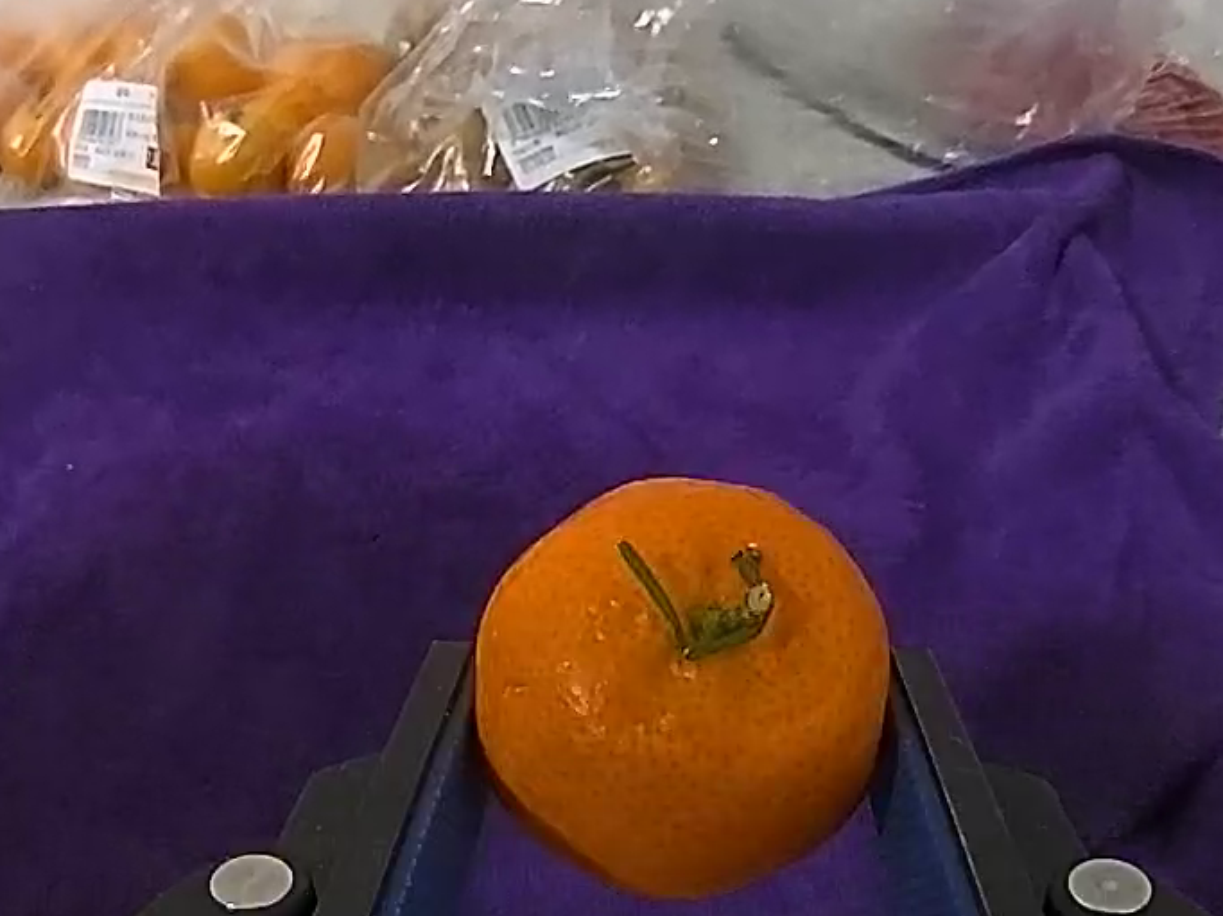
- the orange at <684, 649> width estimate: 38 mm
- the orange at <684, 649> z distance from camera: 95 mm
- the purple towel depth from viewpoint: 253 mm
